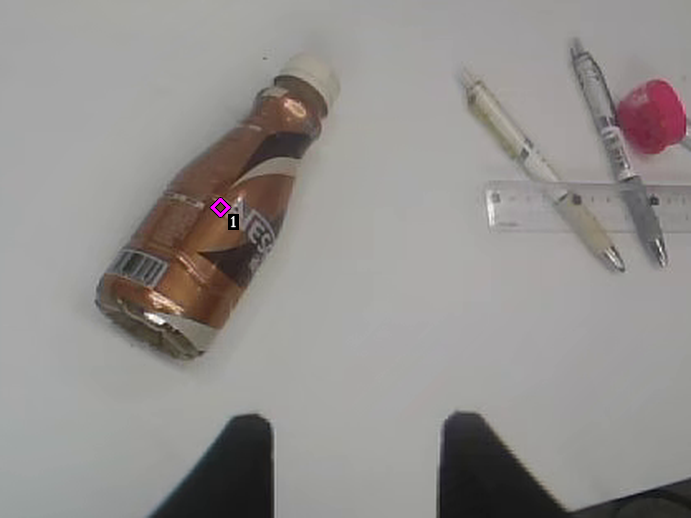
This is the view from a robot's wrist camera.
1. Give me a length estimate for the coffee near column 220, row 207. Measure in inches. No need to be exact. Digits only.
7
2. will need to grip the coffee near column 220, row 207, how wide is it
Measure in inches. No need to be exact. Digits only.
2
